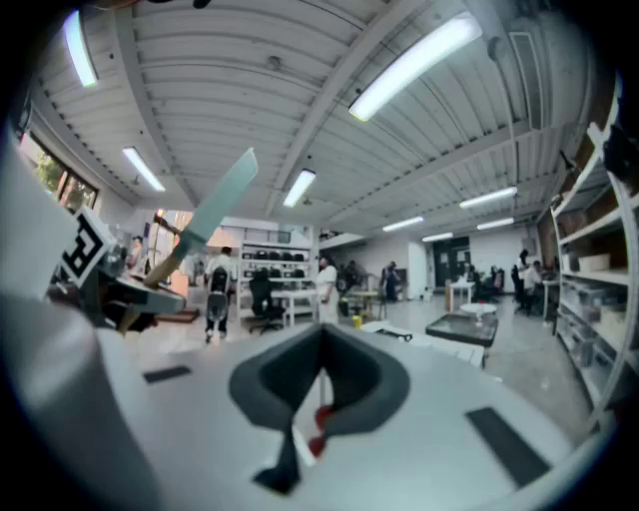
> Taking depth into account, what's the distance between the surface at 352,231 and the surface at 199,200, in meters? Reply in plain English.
4.99 m or so.
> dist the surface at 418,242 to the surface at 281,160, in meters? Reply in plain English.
It's about 6.13 m.
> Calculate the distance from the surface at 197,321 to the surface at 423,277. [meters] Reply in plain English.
roughly 7.82 m
